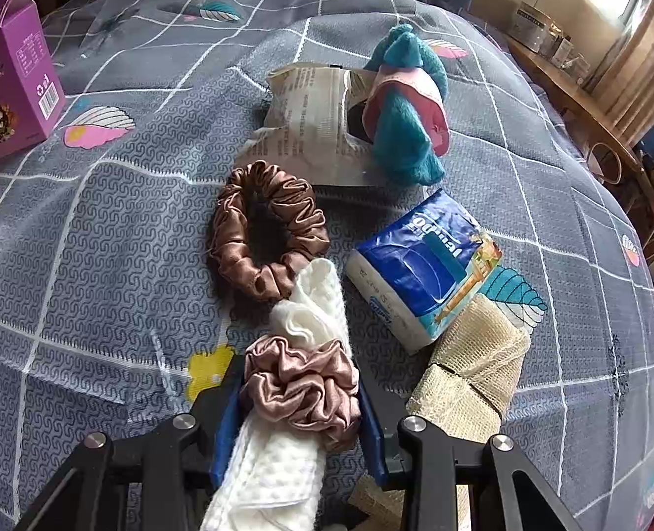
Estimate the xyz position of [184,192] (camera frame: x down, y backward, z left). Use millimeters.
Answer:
(-42, -153, 79)

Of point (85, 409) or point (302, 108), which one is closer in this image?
point (85, 409)

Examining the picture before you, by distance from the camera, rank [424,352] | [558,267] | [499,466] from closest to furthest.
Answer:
1. [499,466]
2. [424,352]
3. [558,267]

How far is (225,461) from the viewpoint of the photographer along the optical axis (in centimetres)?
6.7

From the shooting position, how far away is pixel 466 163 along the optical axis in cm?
22.0

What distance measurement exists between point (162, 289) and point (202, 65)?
22.3 cm

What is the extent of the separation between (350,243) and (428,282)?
0.05 meters

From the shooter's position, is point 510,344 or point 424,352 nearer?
point 510,344

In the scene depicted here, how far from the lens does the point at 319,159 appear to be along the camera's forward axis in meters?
0.15

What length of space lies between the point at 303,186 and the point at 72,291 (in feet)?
0.42

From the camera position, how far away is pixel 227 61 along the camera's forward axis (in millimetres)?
228

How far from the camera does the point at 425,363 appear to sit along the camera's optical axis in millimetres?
138

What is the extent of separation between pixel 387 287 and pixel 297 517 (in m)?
0.09

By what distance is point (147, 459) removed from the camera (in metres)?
0.05

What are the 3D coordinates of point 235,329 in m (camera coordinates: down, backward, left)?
(0.028, -0.128, 0.040)

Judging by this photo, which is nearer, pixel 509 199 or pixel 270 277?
pixel 270 277

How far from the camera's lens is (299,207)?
0.14 meters

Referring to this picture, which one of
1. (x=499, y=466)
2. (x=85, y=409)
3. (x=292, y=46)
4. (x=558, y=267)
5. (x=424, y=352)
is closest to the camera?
(x=499, y=466)

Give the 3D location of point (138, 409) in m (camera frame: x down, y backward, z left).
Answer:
(0.060, -0.099, 0.078)

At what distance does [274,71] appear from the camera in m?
0.20

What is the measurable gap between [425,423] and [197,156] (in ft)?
0.59

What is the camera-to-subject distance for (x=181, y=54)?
229 millimetres

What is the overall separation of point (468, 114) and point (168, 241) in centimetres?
28.6
